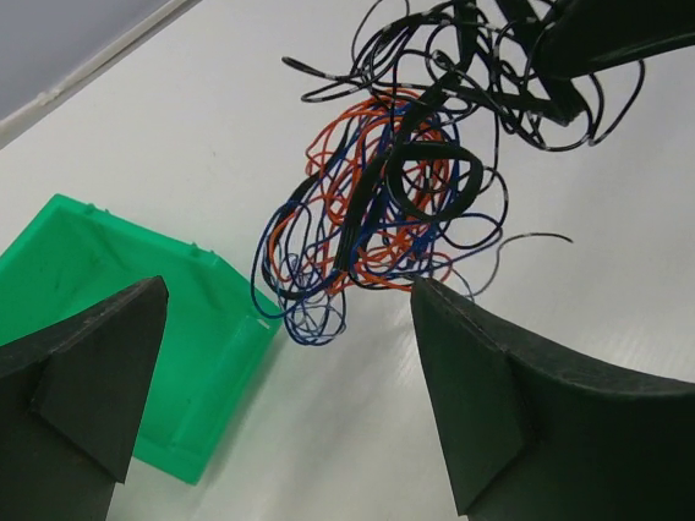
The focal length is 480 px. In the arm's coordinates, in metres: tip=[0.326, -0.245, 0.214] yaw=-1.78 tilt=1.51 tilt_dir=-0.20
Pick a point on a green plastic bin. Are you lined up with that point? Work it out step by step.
Green plastic bin: at (76, 254)
Spot straight below the gripper: (331, 436)
Error right in the image ~ -0.187 m
Error up in the image ~ 0.124 m
Image right, in the arm's axes = (cos(yaw), sin(yaw)) = (cos(-1.78), sin(-1.78)) = (-0.208, -0.978)
Image up, in the arm's axes = (-sin(yaw), cos(yaw)) = (0.978, -0.208)
Move = error right * image right + error up * image up = -0.187 * (-0.208, -0.978) + 0.124 * (0.978, -0.208) = (0.160, 0.157) m
Target = tip + move = (0.326, -0.245) + (0.160, 0.157) = (0.486, -0.088) m
Length of the move = sqrt(0.160**2 + 0.157**2) = 0.224 m
Lined up (within 0.02 m)? 0.224 >= 0.02, so no
